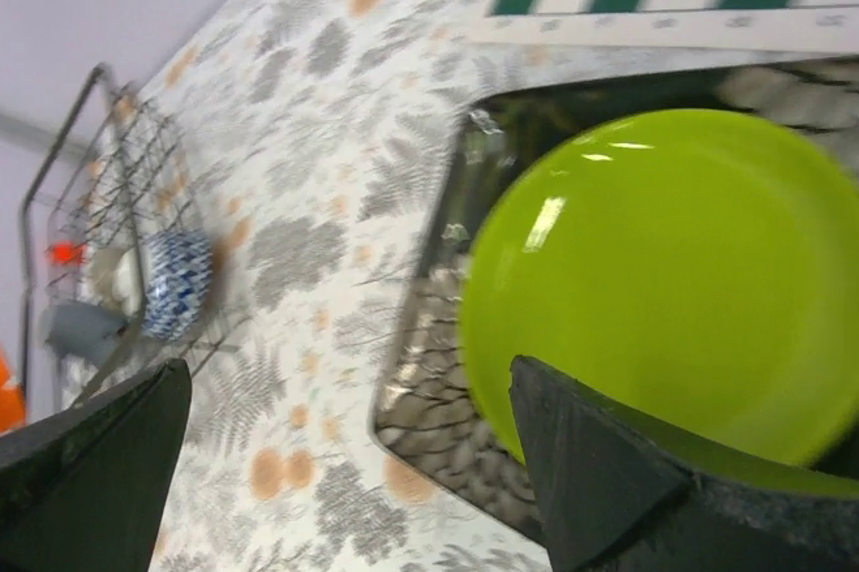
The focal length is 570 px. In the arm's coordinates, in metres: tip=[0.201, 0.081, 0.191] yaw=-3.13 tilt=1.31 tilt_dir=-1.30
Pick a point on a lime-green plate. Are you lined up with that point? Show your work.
Lime-green plate: at (682, 265)
Where the gripper would land, going straight down: (619, 423)
Offset right in the image: about 0.057 m
Offset up in the image: about 0.047 m
Image right, in the arm's axes = (cos(yaw), sin(yaw)) = (cos(-3.13), sin(-3.13)) = (-1.000, -0.012)
Image up, in the arm's axes = (-sin(yaw), cos(yaw)) = (0.012, -1.000)
Move = offset right * image right + offset up * image up = 0.057 * (-1.000, -0.012) + 0.047 * (0.012, -1.000) = (-0.056, -0.048) m
Goal = tip + move = (0.201, 0.081) + (-0.056, -0.048) = (0.145, 0.033) m
Length of the move = sqrt((-0.056)^2 + (-0.048)^2) = 0.074 m
Lined up (within 0.02 m)? 0.074 >= 0.02, so no
